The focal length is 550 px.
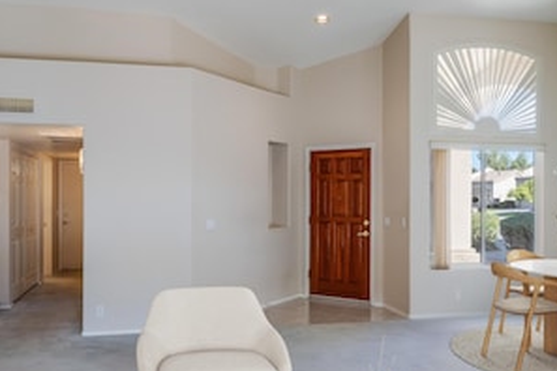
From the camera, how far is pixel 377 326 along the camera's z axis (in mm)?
5728

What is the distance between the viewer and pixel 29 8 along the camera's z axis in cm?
537

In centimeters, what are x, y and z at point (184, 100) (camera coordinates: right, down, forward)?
(-94, -84, 551)

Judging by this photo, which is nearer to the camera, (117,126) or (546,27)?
(117,126)

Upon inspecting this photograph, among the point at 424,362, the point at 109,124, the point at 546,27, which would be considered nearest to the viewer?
the point at 424,362

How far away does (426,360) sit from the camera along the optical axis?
14.9 feet

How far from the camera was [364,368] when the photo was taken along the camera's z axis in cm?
436

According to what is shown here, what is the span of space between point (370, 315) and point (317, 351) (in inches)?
65.7

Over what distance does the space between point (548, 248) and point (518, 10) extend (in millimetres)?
2726

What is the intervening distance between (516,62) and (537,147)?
101 cm

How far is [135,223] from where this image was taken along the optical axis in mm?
5379

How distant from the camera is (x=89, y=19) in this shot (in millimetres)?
5493

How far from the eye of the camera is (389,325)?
5809mm

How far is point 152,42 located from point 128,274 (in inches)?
92.2

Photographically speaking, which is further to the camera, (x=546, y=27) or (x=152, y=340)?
(x=546, y=27)

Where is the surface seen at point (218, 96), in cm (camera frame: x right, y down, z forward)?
(-65, -95, 595)

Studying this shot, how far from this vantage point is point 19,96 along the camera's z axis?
5.21 m

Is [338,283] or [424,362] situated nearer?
[424,362]

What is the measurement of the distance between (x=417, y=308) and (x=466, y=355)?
148cm

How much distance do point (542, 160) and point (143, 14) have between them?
188 inches

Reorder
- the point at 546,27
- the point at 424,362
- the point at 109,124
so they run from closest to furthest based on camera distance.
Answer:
the point at 424,362
the point at 109,124
the point at 546,27

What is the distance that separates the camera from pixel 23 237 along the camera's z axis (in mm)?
7619

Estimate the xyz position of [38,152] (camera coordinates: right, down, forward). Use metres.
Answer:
(-3.66, -0.49, 8.35)
